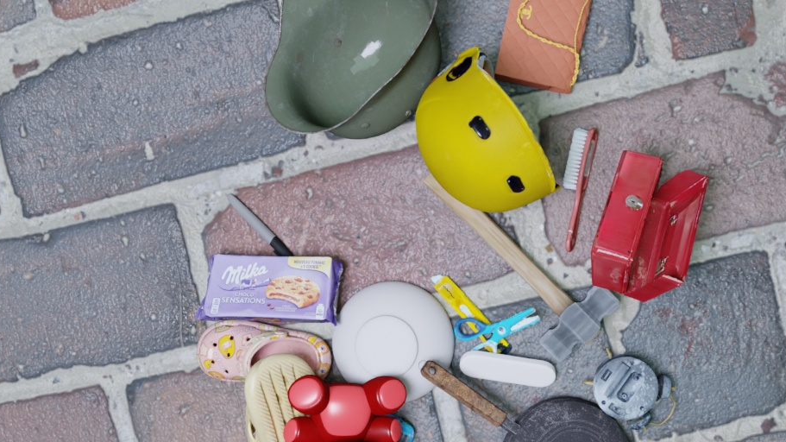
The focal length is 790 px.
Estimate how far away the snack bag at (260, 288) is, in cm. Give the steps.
Opposite edges: (207, 286), (338, 290)
Physical span across the view: about 18.5 cm
Span in the image = sqrt((338 - 207)^2 + (290 - 286)^2) = 131 px
Distance from the camera = focal length * physical span / span in the image = 790 * 18.5 / 131 = 111.6 cm
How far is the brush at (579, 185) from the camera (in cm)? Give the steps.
Opposite edges: (592, 127), (565, 250)
Physical span across the view: about 17.4 cm
Span in the image = sqrt((592 - 565)^2 + (250 - 127)^2) = 126 px
Distance from the camera = focal length * physical span / span in the image = 790 * 17.4 / 126 = 109.1 cm
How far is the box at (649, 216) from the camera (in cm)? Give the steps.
Opposite edges: (661, 159), (618, 293)
Physical span across the view: about 18.2 cm
Span in the image = sqrt((661 - 618)^2 + (293 - 159)^2) = 141 px
Distance from the camera = focal length * physical span / span in the image = 790 * 18.2 / 141 = 102.0 cm
